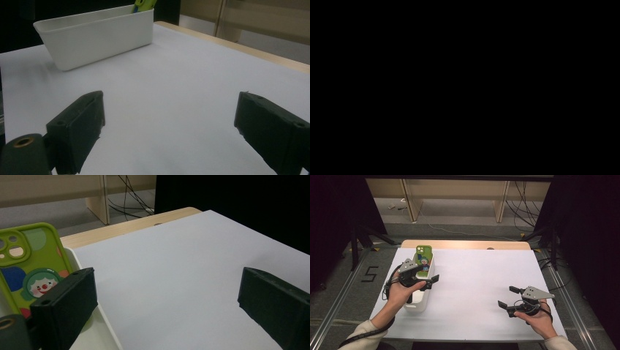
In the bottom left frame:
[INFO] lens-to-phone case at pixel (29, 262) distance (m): 0.19
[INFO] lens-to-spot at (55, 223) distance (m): 1.72
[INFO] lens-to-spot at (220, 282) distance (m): 0.34
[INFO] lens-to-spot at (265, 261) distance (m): 0.43
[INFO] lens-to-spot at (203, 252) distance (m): 0.42
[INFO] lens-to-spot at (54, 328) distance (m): 0.06
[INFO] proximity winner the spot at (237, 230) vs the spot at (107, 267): spot at (107, 267)
